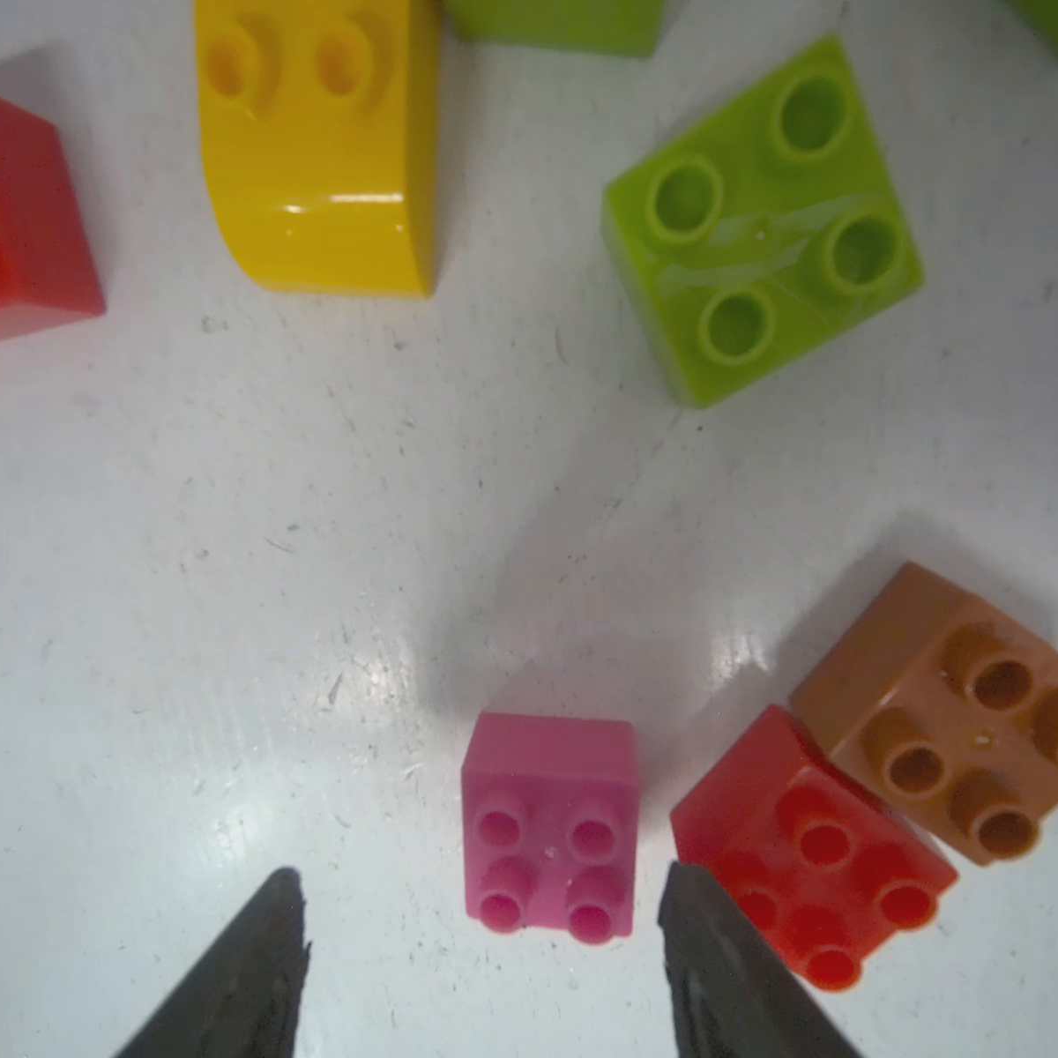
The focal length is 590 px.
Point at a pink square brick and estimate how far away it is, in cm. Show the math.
Location: (552, 823)
Edges: (463, 823), (637, 834)
Size in the image = sqrt((637 - 463)**2 + (834 - 823)**2) = 174 px
Physical size ~ 3.0 cm
Depth = focal length * physical size / size in the image = 590 * 3.0 / 174 = 10.2 cm
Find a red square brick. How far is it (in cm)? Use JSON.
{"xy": [811, 880], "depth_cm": 10.0}
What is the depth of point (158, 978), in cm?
15.9
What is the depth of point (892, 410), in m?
0.097
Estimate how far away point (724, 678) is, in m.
0.112
